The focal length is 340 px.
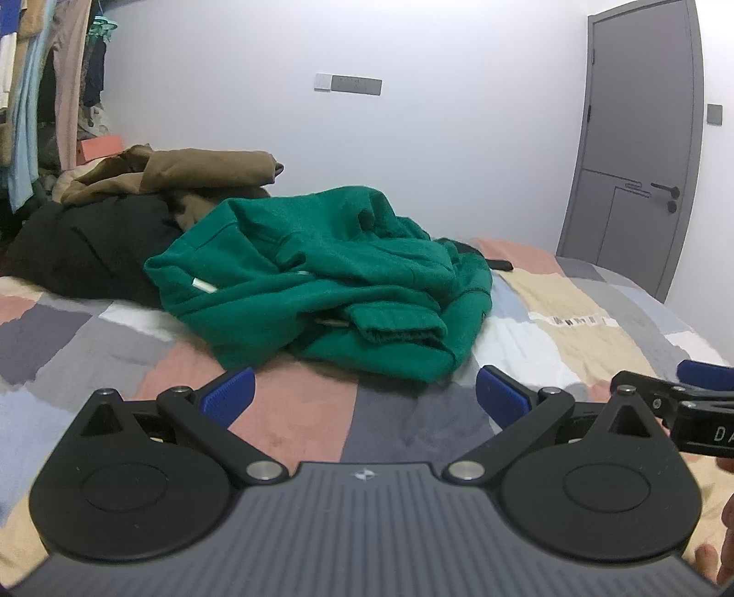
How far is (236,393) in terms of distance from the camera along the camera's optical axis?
12.0 centimetres

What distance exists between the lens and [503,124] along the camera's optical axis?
165.0 cm

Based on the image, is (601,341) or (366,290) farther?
(601,341)

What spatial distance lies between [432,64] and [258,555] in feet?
6.45

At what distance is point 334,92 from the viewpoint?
5.139ft

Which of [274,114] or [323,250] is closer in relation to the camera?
[323,250]

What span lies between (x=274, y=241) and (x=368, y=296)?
183 millimetres

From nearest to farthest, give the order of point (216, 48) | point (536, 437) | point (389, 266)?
point (536, 437)
point (389, 266)
point (216, 48)

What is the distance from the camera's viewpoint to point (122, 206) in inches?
18.88

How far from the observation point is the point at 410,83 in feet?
5.11

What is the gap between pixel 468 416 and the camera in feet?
1.17

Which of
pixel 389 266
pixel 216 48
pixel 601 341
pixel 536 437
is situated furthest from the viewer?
pixel 216 48

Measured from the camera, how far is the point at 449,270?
53.1 cm

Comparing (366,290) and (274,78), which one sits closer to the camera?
(366,290)

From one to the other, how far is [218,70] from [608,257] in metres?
2.31

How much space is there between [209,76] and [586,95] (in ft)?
7.28

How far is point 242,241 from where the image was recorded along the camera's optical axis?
0.46 meters

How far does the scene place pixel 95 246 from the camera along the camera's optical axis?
17.05 inches

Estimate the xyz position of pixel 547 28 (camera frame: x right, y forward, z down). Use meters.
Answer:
(1.089, 1.375, -1.581)

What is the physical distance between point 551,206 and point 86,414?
2229 mm

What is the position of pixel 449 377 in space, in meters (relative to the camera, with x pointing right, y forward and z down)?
(0.103, 0.407, 0.104)

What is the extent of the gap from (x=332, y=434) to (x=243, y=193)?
472 millimetres

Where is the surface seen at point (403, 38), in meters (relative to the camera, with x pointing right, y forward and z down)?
(0.197, 1.447, -1.337)
